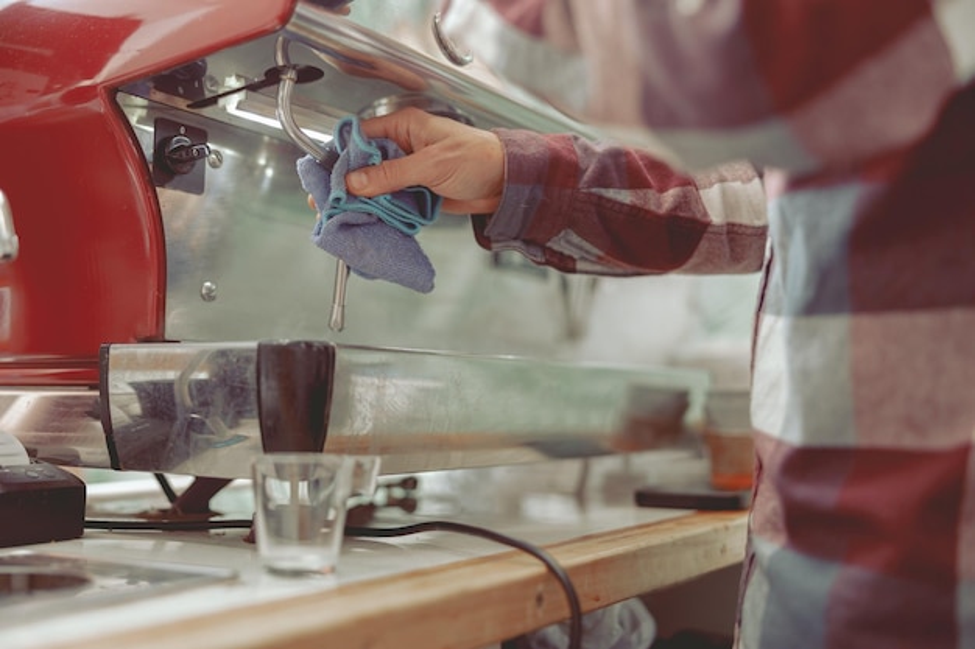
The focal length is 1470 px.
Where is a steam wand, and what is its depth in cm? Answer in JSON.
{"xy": [315, 153], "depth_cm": 112.1}
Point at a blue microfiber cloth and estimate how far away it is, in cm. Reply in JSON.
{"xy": [369, 217], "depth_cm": 111.4}
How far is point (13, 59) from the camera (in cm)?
120.2
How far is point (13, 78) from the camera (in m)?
1.197
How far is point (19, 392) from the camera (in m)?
1.175
